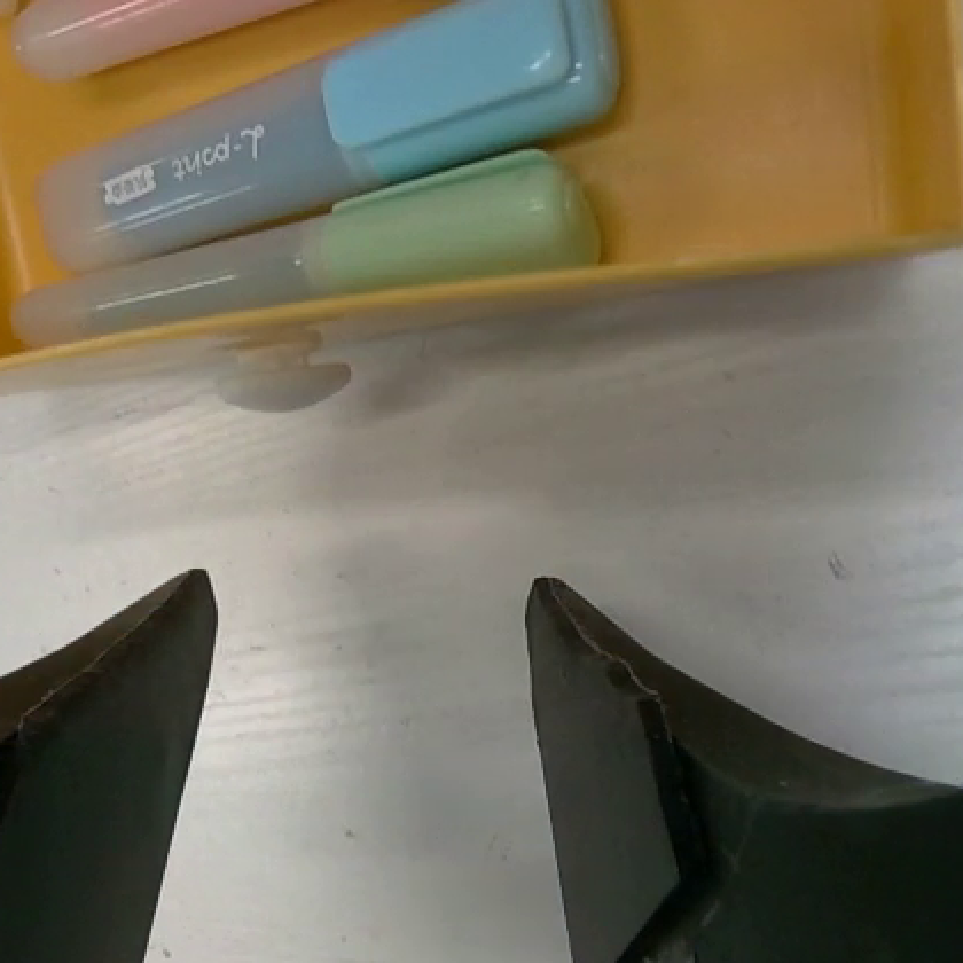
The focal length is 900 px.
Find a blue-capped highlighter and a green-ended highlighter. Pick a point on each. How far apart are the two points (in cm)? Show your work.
Blue-capped highlighter: at (510, 67), depth ≈ 13.1 cm
Green-ended highlighter: at (505, 216), depth ≈ 13.7 cm
Offset in the image plane ≈ 2.0 cm
Depth offset = 13.7 - 13.1 = 0.6 cm
Distance = √(offset in the image plane² + depth offset²) = √(2.0² + 0.6²) = 2.1 cm
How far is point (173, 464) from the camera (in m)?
0.199
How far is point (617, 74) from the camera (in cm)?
13.5
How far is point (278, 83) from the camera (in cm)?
15.2
